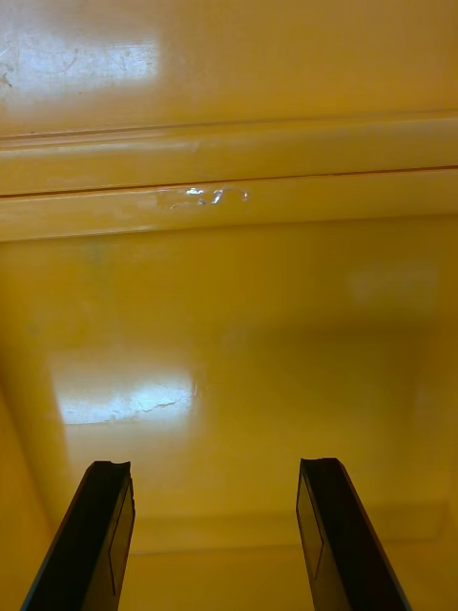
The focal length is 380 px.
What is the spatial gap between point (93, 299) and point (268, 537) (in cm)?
22.9

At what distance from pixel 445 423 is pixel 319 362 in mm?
101

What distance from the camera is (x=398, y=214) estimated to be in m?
0.130

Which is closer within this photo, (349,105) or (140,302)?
(349,105)

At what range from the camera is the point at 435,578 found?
27.1 centimetres

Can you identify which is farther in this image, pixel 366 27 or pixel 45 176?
pixel 366 27

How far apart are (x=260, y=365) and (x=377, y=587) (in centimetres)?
16.2

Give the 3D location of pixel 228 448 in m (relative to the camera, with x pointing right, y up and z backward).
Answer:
(0.006, -0.103, -0.254)

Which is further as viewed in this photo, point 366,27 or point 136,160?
point 366,27

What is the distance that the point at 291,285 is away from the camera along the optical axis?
21.0cm

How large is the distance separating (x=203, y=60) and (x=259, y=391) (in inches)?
7.22

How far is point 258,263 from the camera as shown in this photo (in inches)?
8.07

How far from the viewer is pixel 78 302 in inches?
8.45

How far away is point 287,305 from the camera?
0.214 m

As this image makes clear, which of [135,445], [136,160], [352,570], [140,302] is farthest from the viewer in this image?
[135,445]

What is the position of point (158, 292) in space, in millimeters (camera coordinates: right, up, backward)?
(-34, 2, -212)

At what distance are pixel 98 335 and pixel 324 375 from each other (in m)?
0.140

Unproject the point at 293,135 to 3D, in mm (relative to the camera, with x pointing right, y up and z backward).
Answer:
(24, 52, -119)

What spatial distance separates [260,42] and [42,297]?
17.2 centimetres

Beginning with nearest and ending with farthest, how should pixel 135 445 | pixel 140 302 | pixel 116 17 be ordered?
pixel 116 17
pixel 140 302
pixel 135 445

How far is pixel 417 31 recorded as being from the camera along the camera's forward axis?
0.163 metres

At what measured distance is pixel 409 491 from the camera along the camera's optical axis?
0.270 m

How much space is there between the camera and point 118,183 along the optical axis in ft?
0.409
